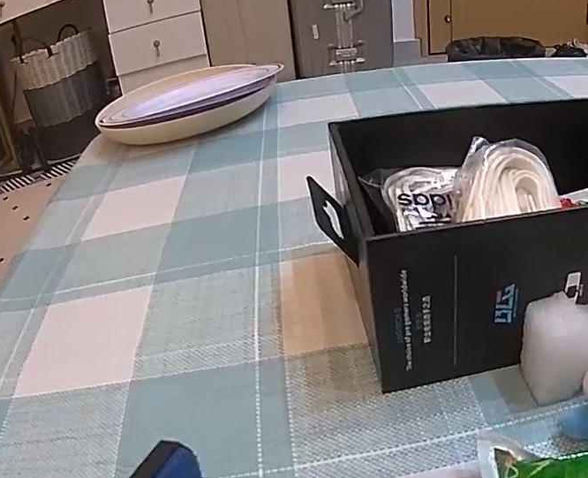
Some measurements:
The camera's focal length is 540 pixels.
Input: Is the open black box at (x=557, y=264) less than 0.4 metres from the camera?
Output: yes
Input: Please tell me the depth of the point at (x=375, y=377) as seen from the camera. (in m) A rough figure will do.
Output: 0.22 metres
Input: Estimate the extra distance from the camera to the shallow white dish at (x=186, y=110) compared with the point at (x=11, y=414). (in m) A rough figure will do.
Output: 0.24 metres
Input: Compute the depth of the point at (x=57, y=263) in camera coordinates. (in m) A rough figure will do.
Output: 0.36 metres
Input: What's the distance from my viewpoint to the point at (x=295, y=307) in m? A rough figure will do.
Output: 0.27 metres
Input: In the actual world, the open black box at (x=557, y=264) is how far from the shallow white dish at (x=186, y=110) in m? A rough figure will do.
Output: 0.37 metres
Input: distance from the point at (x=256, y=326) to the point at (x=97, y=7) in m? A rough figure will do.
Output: 2.27 metres
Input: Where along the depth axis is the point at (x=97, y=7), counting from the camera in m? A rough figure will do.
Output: 2.09 metres
